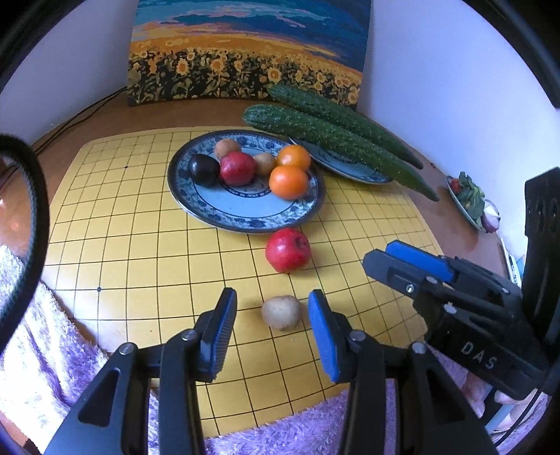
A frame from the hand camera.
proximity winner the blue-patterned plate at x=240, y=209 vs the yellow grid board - The yellow grid board
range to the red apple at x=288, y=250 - 5 inches
